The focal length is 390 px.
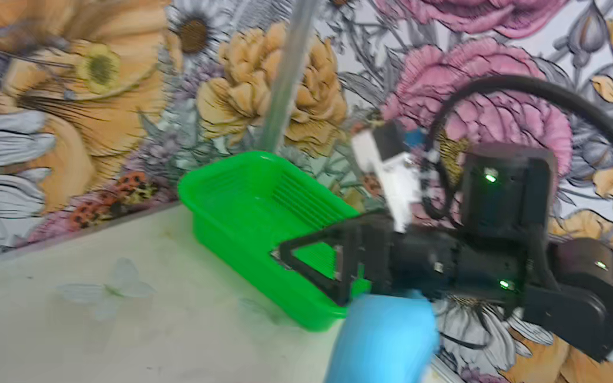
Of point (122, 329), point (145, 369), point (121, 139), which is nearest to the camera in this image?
point (145, 369)

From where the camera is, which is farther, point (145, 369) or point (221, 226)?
point (221, 226)

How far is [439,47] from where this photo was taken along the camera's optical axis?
642 mm

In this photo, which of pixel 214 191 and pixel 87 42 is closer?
pixel 87 42

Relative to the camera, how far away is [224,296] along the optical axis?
0.68m

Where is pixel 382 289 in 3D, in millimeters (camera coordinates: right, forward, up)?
(65, 324, -78)

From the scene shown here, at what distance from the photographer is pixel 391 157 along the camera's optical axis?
345 millimetres

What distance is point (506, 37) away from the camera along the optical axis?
22.48 inches

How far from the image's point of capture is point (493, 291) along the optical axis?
11.86 inches

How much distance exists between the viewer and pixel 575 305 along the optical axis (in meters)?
0.25

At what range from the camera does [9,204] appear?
24.41 inches

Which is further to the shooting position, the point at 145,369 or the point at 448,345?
the point at 448,345

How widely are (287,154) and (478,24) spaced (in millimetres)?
473

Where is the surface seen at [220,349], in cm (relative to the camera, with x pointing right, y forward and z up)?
(-12.5, 60.0, -22.3)

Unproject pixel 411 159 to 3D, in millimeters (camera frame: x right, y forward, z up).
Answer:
(95, 351, 26)

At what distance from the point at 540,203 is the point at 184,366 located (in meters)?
0.50

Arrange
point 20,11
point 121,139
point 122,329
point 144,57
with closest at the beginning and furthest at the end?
point 20,11
point 122,329
point 144,57
point 121,139

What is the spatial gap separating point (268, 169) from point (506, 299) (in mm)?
632

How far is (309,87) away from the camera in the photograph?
83.8cm

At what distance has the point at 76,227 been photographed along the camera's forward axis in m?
0.72

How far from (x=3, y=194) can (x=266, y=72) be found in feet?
1.49

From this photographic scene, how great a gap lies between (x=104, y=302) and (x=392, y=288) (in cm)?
45.5

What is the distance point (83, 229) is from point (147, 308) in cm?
19.7
